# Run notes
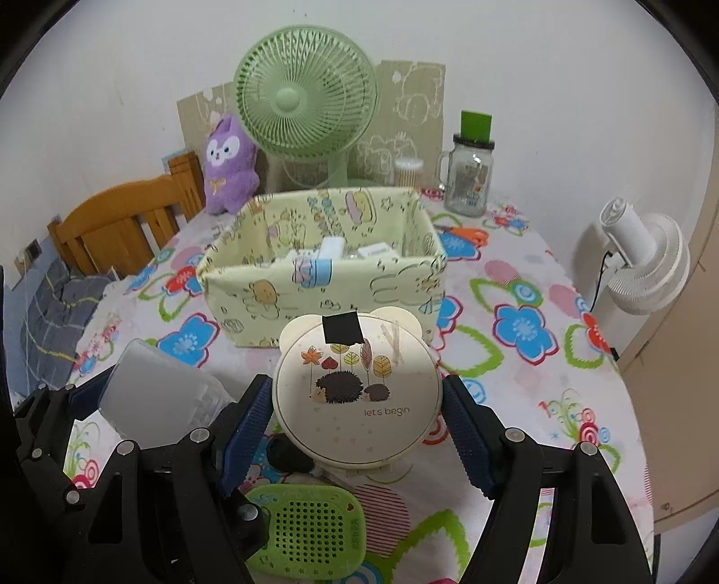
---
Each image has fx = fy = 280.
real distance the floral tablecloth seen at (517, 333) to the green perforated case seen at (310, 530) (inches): 10.4
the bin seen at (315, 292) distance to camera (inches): 8.0
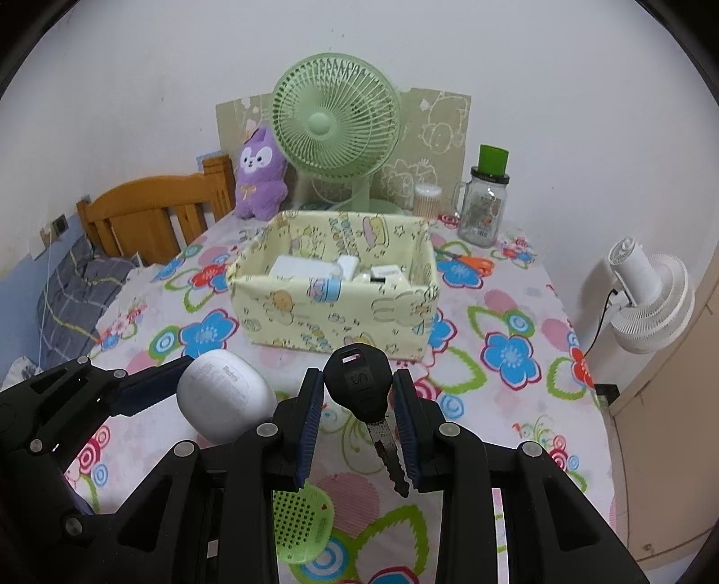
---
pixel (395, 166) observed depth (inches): 21.8
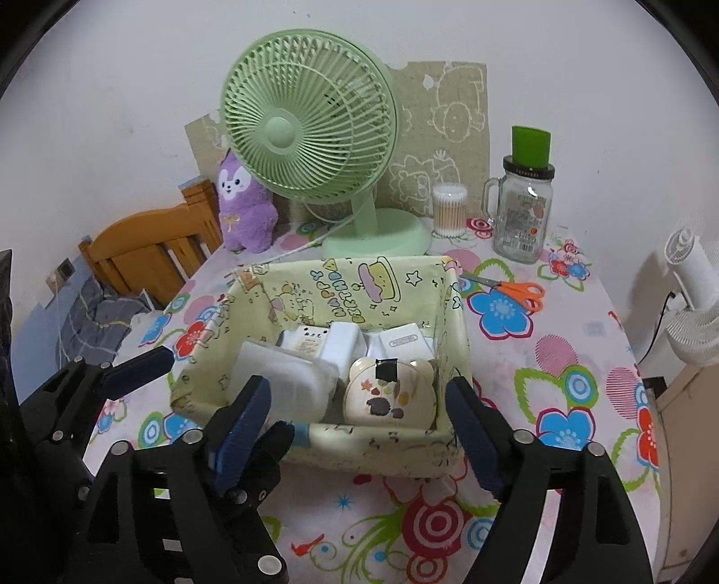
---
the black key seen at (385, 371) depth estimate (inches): 8.6
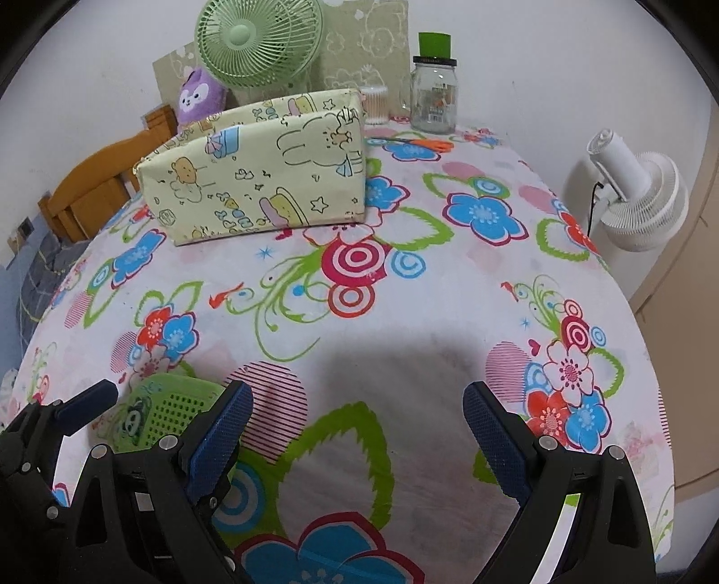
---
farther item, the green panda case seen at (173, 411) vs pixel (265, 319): pixel (265, 319)
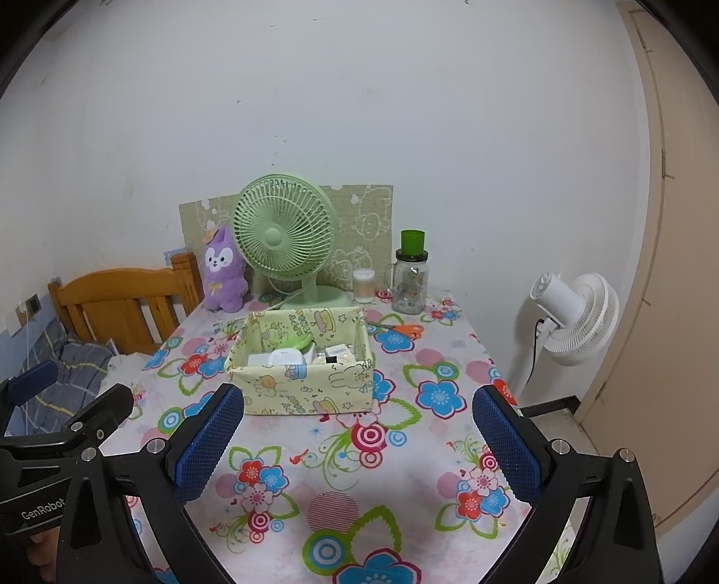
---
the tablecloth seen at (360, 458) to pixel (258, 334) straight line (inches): 10.8
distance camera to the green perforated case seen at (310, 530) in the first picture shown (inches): 5.5
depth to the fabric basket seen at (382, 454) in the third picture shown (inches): 5.2
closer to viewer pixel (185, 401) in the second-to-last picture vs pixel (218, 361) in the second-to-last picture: pixel (185, 401) in the second-to-last picture
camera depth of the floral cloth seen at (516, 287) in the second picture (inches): 15.2
